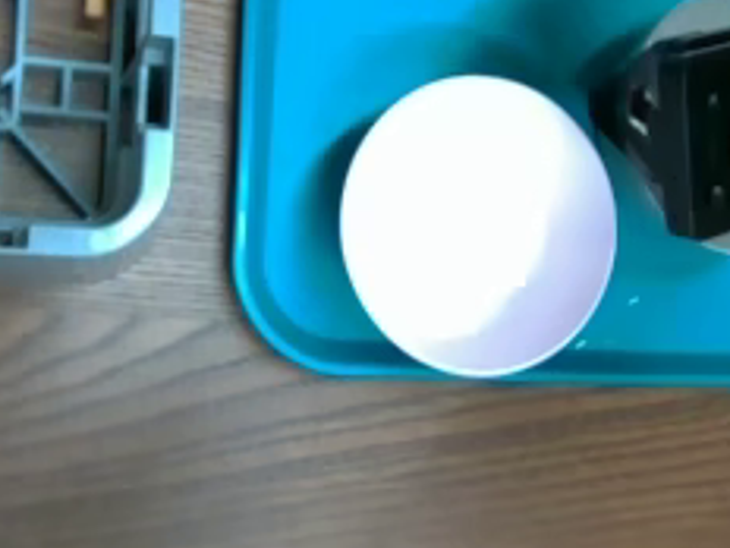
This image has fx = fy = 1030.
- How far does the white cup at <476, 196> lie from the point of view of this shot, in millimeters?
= 436
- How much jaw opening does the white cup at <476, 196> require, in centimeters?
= 11.5
